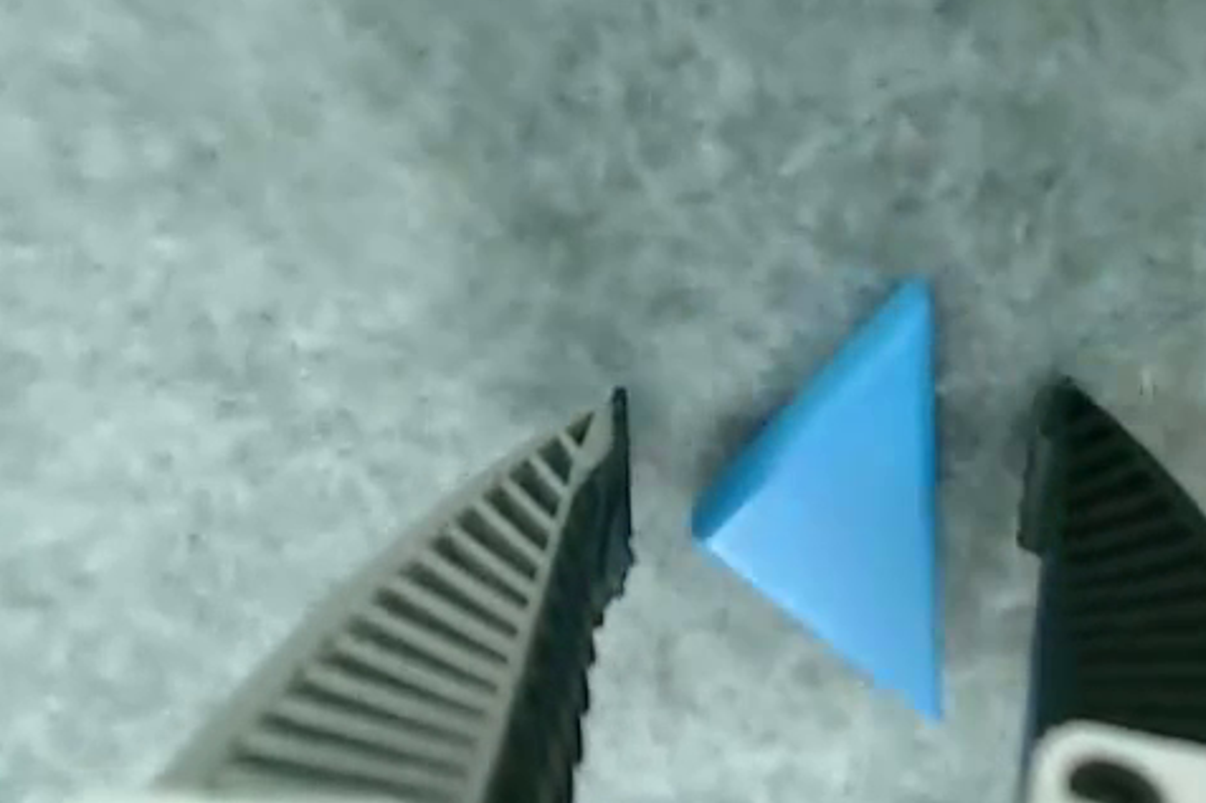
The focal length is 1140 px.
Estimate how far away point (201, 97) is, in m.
0.10
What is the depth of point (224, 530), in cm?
12.1
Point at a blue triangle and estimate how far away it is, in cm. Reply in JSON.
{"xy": [842, 497], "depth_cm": 11.5}
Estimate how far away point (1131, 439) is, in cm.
11.0
